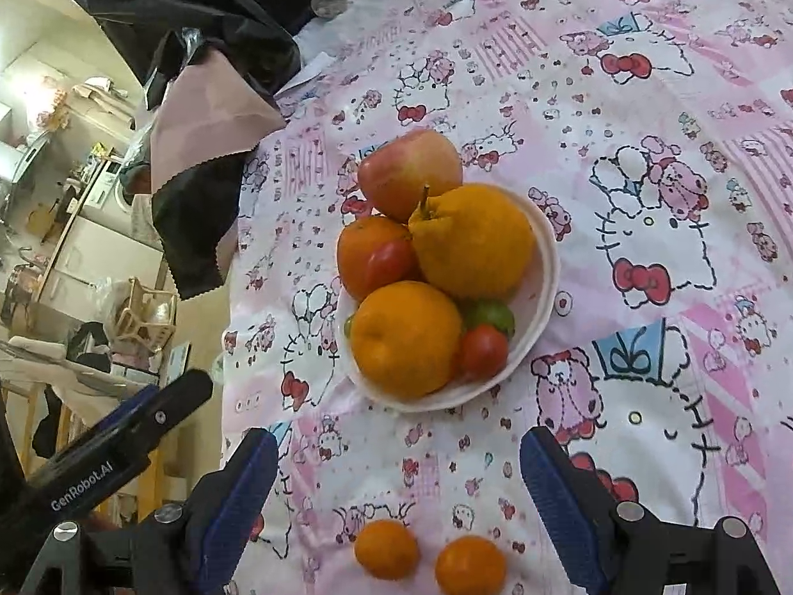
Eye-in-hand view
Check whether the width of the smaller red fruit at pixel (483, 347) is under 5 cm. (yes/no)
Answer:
yes
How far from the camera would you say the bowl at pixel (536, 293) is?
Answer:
26.1 cm
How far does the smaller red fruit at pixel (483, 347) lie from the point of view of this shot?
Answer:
24.0 cm
